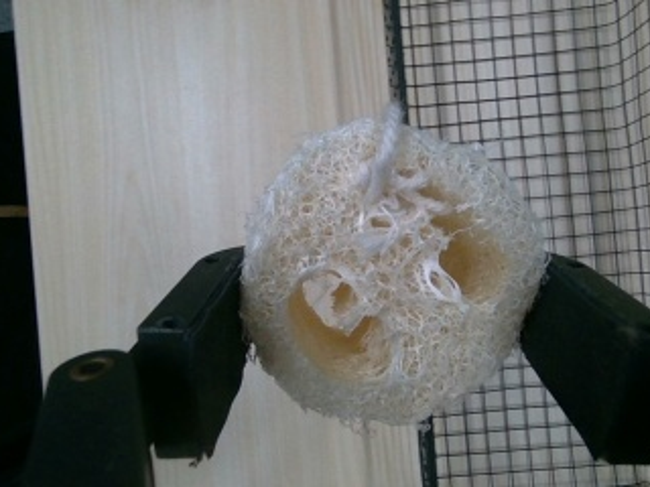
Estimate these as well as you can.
Relative to the camera, is the point at (72, 126) nearer than the pale loofah sponge at (391, 268)? Reply YES or NO.
Answer: NO
